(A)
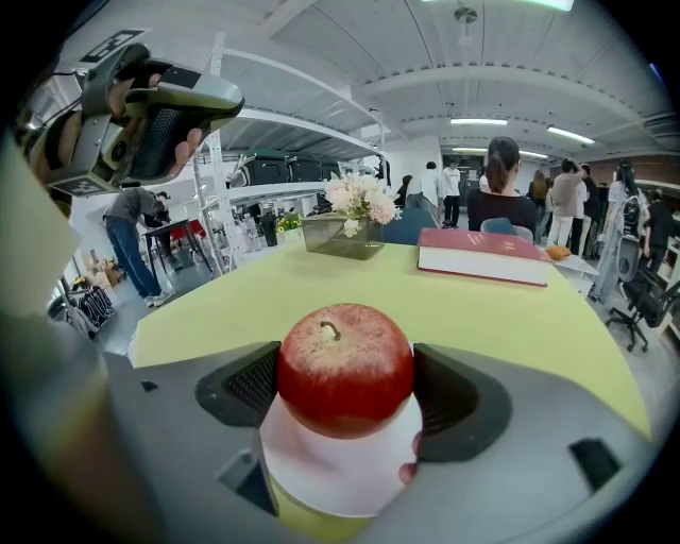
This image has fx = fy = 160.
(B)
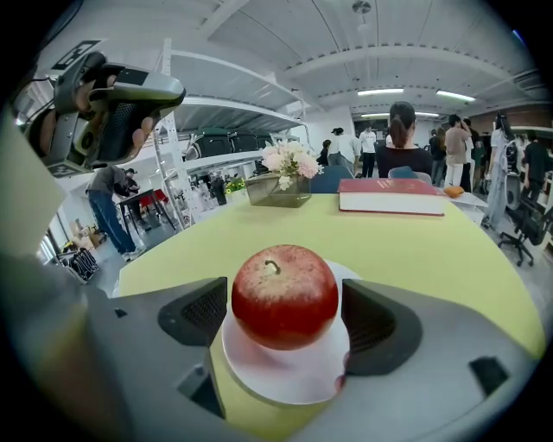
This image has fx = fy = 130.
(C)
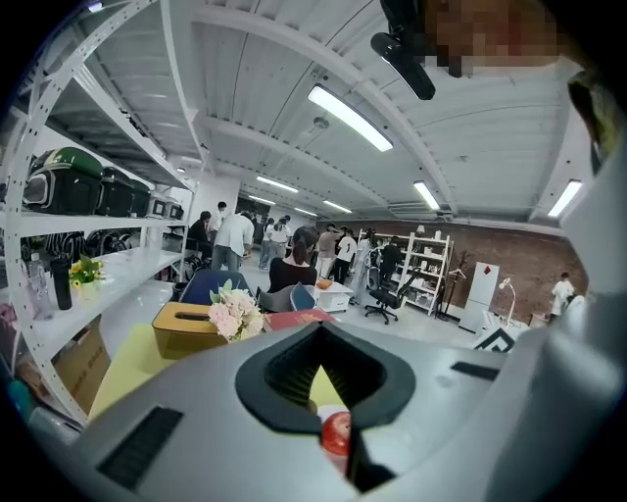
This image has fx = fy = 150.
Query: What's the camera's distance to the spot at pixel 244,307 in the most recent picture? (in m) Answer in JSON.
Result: {"result_m": 0.304}
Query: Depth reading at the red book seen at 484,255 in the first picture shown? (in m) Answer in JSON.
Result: {"result_m": 0.227}
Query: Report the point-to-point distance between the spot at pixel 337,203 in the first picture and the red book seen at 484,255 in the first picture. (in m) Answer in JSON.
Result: {"result_m": 0.284}
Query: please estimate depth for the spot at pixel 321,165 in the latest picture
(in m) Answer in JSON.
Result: {"result_m": 3.008}
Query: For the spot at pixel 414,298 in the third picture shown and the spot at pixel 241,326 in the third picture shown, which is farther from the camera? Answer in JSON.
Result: {"result": "spot at pixel 414,298 in the third picture shown"}
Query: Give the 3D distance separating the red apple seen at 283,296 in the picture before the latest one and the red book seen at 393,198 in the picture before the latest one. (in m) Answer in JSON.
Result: {"result_m": 0.314}
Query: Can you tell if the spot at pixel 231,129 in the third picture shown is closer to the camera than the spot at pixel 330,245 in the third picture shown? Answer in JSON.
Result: {"result": true}
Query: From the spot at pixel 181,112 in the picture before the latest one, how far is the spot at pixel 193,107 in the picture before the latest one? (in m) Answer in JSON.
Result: {"result_m": 0.102}
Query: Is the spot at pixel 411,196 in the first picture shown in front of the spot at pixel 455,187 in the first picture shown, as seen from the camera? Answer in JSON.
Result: {"result": true}
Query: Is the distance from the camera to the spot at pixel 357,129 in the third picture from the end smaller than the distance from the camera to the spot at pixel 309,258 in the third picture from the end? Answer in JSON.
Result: {"result": false}
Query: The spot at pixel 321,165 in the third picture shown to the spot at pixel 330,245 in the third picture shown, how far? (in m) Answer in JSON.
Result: {"result_m": 1.868}
